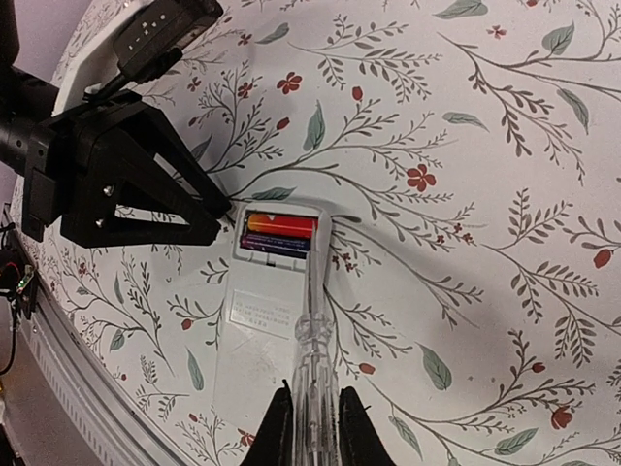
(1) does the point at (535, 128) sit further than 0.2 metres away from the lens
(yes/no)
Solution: No
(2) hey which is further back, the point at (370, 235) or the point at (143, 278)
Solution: The point at (143, 278)
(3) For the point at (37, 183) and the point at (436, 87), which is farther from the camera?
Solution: The point at (436, 87)
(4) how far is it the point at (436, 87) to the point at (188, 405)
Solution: 0.258 metres
